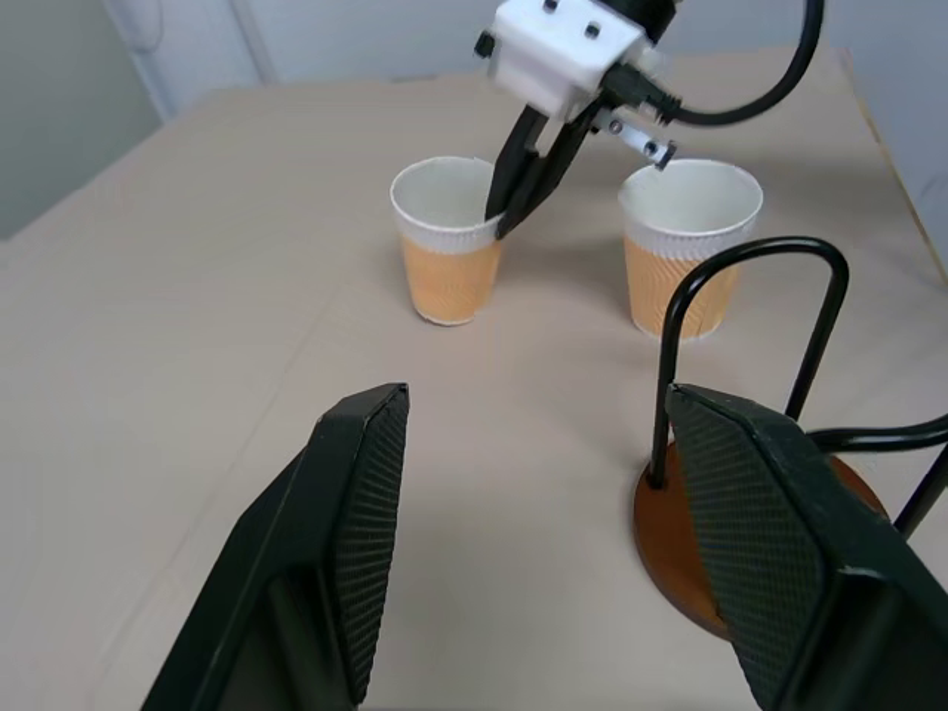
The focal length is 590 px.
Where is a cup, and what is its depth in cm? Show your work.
Position in the image: (439, 193)
Edge pixels: (438, 157), (458, 323)
Size in the image = sqrt((458 - 438)^2 + (323 - 157)^2) = 167 px
True size: about 10.7 cm
Distance from the camera = focal length * true size / size in the image = 590 * 10.7 / 167 = 37.8 cm
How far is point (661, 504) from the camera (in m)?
0.270
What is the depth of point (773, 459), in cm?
7.1
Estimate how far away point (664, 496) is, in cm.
27.3
